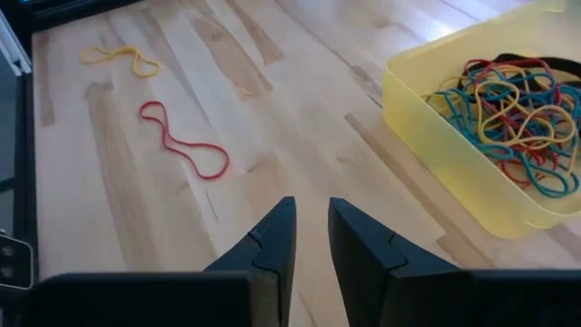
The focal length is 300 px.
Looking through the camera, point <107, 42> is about 0.442 metres away.
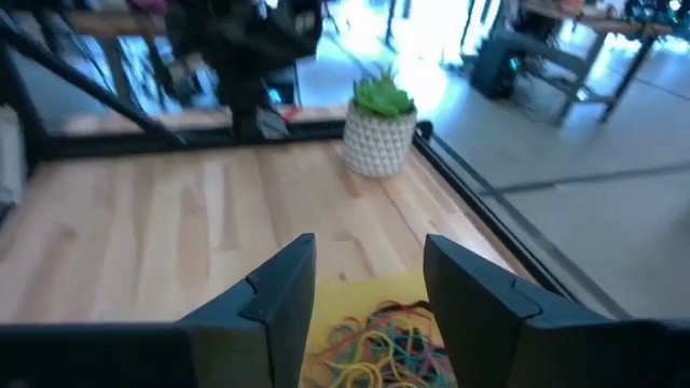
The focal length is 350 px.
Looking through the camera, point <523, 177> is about 2.437 metres away.
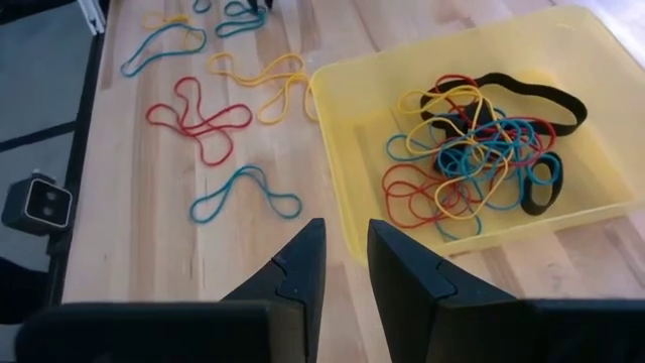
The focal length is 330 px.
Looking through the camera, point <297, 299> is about 0.059 metres away.
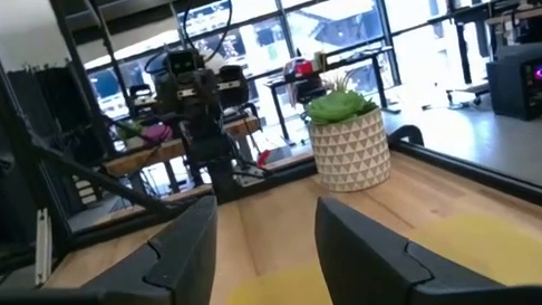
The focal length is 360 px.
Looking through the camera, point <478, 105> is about 4.022 metres away.
